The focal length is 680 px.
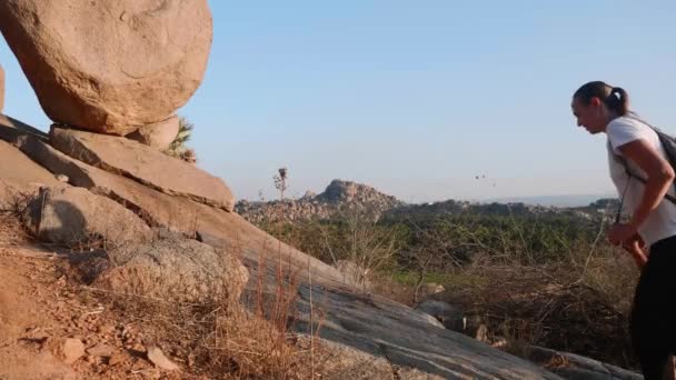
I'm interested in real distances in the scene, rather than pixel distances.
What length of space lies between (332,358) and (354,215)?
618cm

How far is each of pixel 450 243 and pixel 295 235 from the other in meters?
3.61

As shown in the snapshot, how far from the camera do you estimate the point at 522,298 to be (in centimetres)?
732

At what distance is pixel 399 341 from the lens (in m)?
4.10

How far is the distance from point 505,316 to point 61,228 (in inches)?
179

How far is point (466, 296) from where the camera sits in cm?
778

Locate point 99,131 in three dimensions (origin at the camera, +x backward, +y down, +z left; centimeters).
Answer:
(-784, -67, 275)

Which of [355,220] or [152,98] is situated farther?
[355,220]

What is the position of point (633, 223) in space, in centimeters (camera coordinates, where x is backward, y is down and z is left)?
(-301, 15, -131)

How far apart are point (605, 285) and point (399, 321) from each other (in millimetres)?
3397

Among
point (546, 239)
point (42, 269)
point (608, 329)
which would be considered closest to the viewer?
point (42, 269)

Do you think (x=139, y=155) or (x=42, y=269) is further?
(x=139, y=155)

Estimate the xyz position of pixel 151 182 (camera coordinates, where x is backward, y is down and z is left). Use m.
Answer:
(-7.57, -0.08, 2.07)

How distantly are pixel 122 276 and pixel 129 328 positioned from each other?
1.17 ft

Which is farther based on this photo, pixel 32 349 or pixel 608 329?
pixel 608 329

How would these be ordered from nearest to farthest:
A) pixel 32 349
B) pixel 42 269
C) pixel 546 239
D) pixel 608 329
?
pixel 32 349
pixel 42 269
pixel 608 329
pixel 546 239

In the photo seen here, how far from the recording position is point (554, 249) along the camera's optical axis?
826 centimetres

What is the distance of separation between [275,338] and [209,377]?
0.35 metres

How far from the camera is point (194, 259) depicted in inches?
148

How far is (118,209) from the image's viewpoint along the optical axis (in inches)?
204

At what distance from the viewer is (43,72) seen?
23.2 ft

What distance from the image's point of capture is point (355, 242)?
905 cm

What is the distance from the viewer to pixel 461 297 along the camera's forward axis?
785 centimetres
